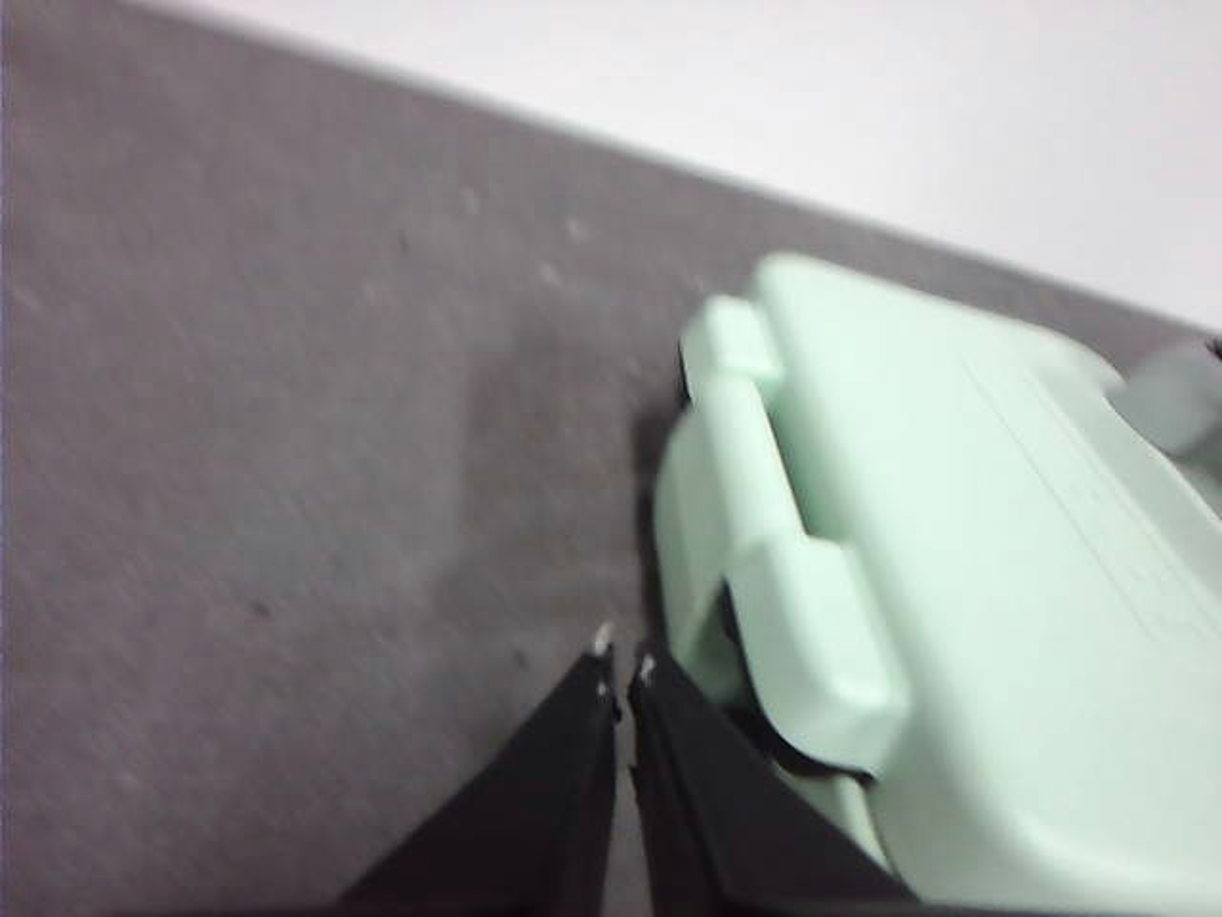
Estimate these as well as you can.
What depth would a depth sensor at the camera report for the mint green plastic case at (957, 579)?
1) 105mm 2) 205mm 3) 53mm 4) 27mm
2
